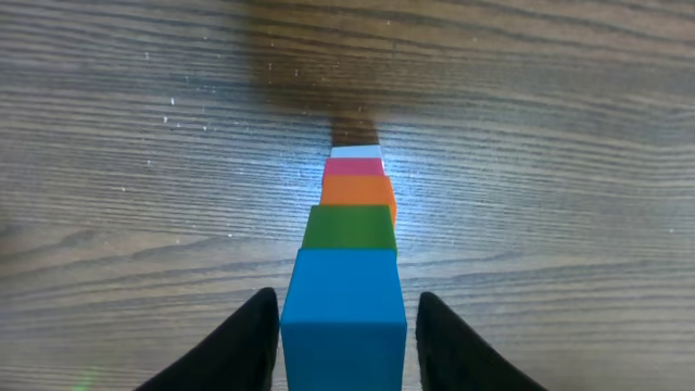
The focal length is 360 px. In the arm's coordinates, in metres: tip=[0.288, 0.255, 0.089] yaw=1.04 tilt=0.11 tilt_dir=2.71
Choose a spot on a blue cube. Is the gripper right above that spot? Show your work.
Blue cube: pixel (343, 314)
Where the gripper would land: (346, 308)
Error right in the picture ≈ 0.000 m
Error up in the picture ≈ 0.015 m
Picture right, in the arm's axes = (cos(yaw), sin(yaw)) = (cos(1.04), sin(1.04)) = (0.506, 0.862)
Picture up, in the arm's axes = (-sin(yaw), cos(yaw)) = (-0.862, 0.506)
Move = error right × picture right + error up × picture up = 0.000 × (0.506, 0.862) + 0.015 × (-0.862, 0.506) = (-0.013, 0.008) m
New position = tip + move = (0.288, 0.255) + (-0.013, 0.008) = (0.275, 0.263) m
Length of the move = √((-0.013)² + 0.008²) = 0.015 m
Lined up (within 0.02 m)? 0.015 < 0.02, so yes
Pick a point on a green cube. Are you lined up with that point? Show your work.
Green cube: pixel (343, 227)
Where the gripper would land: (346, 308)
Error right in the picture ≈ -0.001 m
Error up in the picture ≈ 0.020 m
Picture right, in the arm's axes = (cos(yaw), sin(yaw)) = (cos(1.04), sin(1.04)) = (0.506, 0.862)
Picture up, in the arm's axes = (-sin(yaw), cos(yaw)) = (-0.862, 0.506)
Move = error right × picture right + error up × picture up = -0.001 × (0.506, 0.862) + 0.020 × (-0.862, 0.506) = (-0.018, 0.009) m
New position = tip + move = (0.288, 0.255) + (-0.018, 0.009) = (0.270, 0.264) m
Length of the move = √((-0.018)² + 0.009²) = 0.02012 m
Lined up (within 0.02 m)? 0.02012 ≥ 0.02, so no
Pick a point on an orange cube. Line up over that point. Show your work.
Orange cube: pixel (349, 189)
Where the gripper would land: (346, 308)
Error right in the picture ≈ -0.001 m
Error up in the picture ≈ 0.023 m
Picture right, in the arm's axes = (cos(yaw), sin(yaw)) = (cos(1.04), sin(1.04)) = (0.506, 0.862)
Picture up, in the arm's axes = (-sin(yaw), cos(yaw)) = (-0.862, 0.506)
Move = error right × picture right + error up × picture up = -0.001 × (0.506, 0.862) + 0.023 × (-0.862, 0.506) = (-0.020, 0.011) m
New position = tip + move = (0.288, 0.255) + (-0.020, 0.011) = (0.268, 0.266) m
Length of the move = √((-0.020)² + 0.011²) = 0.023 m
Lined up to begin with (within 0.02 m)? 0.023 ≥ 0.02, so no
